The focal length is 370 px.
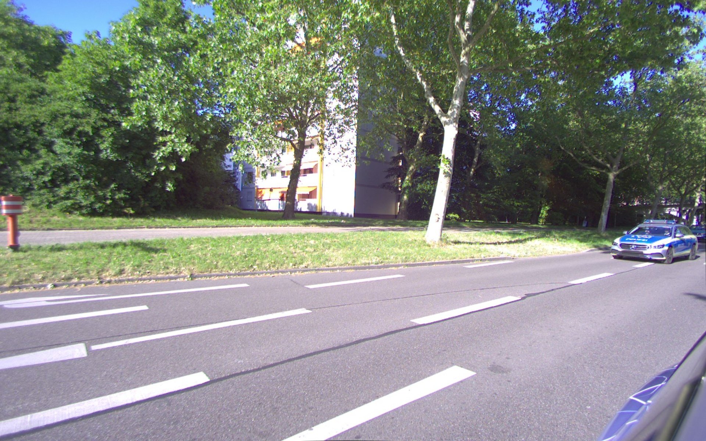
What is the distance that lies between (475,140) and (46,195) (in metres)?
30.7

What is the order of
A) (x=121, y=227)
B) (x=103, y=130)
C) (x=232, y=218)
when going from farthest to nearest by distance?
(x=232, y=218) > (x=103, y=130) > (x=121, y=227)

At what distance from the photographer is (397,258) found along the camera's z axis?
11271 mm

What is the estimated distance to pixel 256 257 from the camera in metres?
9.92

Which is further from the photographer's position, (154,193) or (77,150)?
(154,193)

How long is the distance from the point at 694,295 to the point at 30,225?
18666 mm

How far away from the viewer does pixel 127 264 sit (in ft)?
26.3

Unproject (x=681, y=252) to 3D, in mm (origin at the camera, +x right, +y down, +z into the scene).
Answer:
(13060, 1355, 14281)

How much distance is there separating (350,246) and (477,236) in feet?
29.5

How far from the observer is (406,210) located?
27986 millimetres

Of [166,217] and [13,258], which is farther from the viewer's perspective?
[166,217]

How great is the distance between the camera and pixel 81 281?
7.15 metres

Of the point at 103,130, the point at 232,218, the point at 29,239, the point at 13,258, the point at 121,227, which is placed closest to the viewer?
the point at 13,258

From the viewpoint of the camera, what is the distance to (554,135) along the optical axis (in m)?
32.8

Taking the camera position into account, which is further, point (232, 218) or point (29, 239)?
point (232, 218)

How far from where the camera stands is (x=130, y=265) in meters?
7.97

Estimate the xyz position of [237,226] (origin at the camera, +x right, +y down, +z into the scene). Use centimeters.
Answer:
(-498, 44, 1638)

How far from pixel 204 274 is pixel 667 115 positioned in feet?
94.9

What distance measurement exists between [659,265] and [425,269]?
28.4 ft

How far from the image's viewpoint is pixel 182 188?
63.8 feet

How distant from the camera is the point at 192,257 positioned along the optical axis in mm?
9128

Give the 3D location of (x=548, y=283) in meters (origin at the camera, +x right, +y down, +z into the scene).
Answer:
(4.70, 1.52, 8.58)

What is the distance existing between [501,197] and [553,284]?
86.8 ft
